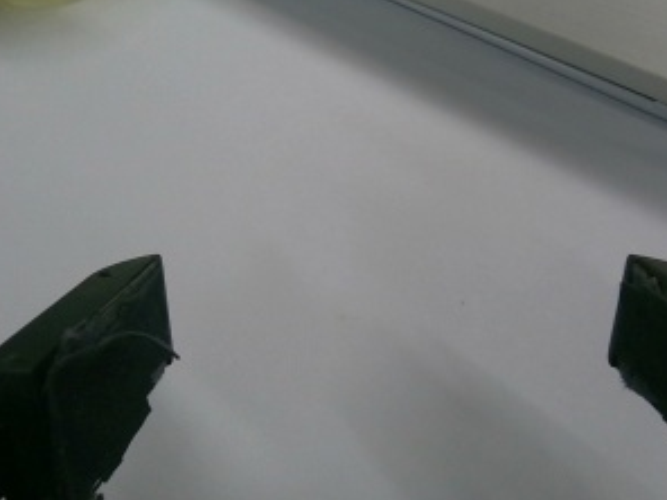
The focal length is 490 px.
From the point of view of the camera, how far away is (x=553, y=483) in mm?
122

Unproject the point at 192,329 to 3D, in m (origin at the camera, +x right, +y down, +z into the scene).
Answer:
(-0.044, 0.025, 0.156)

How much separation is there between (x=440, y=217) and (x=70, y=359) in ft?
0.424

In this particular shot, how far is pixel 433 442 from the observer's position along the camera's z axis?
0.131 meters

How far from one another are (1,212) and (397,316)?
0.160 meters

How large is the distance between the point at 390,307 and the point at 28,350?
0.107 meters

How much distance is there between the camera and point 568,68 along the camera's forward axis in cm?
19.3

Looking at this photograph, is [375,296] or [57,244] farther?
[57,244]

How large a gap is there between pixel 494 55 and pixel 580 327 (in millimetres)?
127

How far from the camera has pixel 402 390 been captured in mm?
139

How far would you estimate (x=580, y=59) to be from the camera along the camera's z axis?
187 millimetres

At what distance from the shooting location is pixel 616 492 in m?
0.119

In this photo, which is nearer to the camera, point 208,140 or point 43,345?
point 43,345

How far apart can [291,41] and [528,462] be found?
199mm

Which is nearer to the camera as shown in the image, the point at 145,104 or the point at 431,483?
the point at 431,483

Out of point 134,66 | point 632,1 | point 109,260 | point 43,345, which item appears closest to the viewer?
point 43,345

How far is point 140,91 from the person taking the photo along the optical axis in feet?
0.734

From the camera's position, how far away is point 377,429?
134 mm

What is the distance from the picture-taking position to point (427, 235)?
165 mm

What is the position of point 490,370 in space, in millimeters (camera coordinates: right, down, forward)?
(45, 34, 139)

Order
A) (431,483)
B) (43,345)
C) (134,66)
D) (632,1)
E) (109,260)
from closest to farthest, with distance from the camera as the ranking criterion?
(43,345), (431,483), (109,260), (632,1), (134,66)

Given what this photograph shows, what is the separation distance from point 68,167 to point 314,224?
0.109 m

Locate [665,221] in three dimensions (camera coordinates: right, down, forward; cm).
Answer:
(11.0, -0.9, 15.8)
